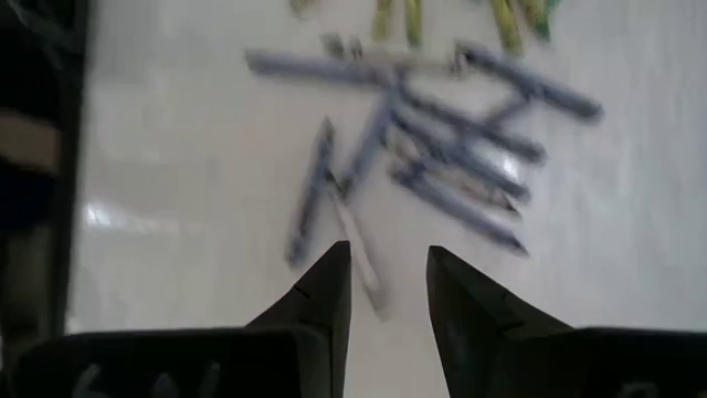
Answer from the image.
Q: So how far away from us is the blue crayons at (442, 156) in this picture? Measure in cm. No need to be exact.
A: 21 cm.
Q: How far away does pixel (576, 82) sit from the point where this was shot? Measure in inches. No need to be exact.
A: 8 in.
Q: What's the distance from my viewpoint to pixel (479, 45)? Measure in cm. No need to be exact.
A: 22 cm.
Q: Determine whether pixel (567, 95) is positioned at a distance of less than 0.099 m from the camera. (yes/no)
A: No.
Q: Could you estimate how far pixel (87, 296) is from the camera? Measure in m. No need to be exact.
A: 0.23 m.
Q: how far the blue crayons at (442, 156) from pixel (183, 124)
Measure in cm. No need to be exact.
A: 17 cm.
